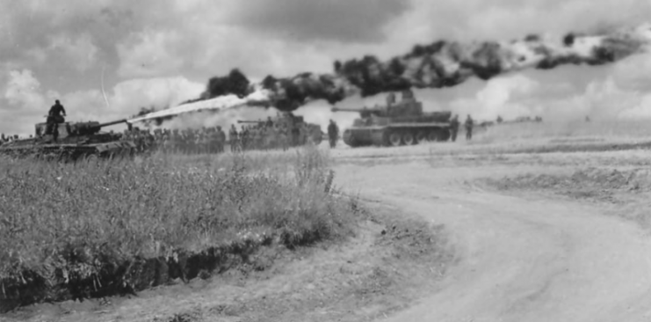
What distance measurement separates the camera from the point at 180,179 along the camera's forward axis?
10.8 metres

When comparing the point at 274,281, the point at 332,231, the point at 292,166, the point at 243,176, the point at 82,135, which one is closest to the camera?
the point at 274,281

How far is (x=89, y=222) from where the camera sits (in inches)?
301

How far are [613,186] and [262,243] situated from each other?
9417 millimetres

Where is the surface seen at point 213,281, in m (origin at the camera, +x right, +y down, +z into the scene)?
(-1.36, 1.48, 7.73)

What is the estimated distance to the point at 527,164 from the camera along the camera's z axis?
18344 millimetres

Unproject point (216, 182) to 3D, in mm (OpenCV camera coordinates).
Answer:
(-1851, 366, 10742)

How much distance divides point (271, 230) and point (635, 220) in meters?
7.26

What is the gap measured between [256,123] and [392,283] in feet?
91.6

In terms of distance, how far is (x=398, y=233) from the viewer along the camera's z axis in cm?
1088

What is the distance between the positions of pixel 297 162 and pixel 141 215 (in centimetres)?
587

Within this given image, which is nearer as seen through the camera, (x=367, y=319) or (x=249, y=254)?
(x=367, y=319)

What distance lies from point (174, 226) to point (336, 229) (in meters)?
2.90

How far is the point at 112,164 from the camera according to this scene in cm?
1338

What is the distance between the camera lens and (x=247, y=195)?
10258mm

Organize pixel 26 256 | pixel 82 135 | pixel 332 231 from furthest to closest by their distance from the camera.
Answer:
pixel 82 135 → pixel 332 231 → pixel 26 256

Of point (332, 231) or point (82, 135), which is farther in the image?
point (82, 135)

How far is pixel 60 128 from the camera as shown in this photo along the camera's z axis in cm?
2059

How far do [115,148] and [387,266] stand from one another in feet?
44.1

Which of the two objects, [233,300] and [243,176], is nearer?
[233,300]

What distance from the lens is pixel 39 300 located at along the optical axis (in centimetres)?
666

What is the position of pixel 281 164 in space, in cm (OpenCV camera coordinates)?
(-110, 8, 1581)

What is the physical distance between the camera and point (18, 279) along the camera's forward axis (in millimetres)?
6555
